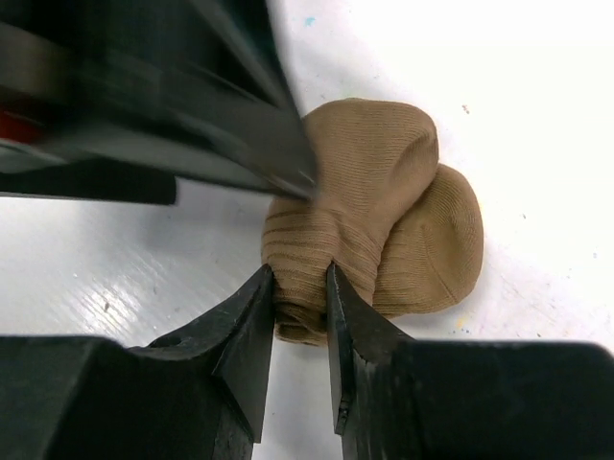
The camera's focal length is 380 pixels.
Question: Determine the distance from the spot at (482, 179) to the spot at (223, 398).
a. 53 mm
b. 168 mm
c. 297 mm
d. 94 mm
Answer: b

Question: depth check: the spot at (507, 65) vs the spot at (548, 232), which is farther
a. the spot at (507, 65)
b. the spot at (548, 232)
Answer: a

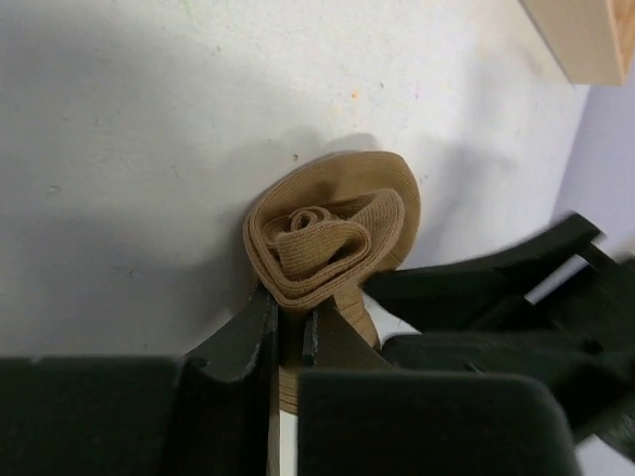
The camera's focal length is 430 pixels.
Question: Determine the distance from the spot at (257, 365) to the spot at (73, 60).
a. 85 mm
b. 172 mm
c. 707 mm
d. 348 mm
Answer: a

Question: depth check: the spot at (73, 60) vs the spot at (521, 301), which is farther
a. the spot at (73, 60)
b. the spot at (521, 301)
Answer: b

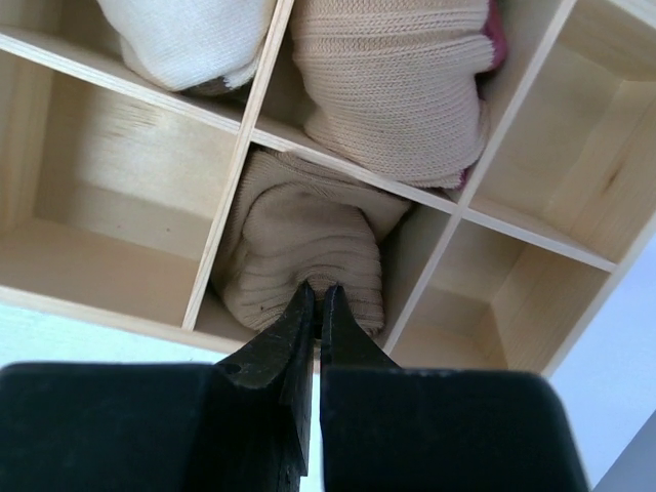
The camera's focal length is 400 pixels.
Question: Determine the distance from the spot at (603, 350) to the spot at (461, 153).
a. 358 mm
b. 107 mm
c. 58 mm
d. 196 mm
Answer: d

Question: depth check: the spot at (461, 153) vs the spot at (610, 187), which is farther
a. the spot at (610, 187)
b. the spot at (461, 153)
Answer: a

